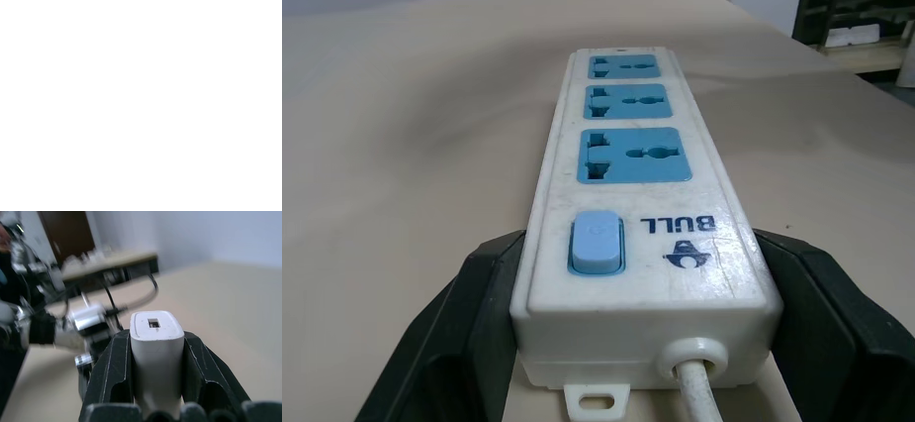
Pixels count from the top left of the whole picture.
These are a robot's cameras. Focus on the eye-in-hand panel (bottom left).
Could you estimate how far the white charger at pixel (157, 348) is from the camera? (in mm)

67 millimetres

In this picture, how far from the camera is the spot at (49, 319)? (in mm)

299 millimetres

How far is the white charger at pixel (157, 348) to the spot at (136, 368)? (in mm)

13 millimetres

